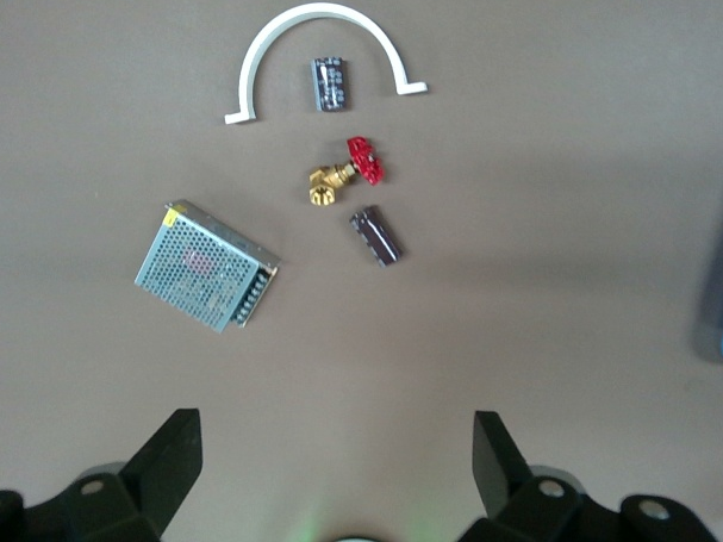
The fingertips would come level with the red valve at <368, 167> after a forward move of 11 in.
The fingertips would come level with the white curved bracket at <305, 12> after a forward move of 11 in.
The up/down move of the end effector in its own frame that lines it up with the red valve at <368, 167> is 5 in up.
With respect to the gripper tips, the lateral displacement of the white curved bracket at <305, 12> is 2 in to the left.
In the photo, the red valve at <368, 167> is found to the right of the gripper.
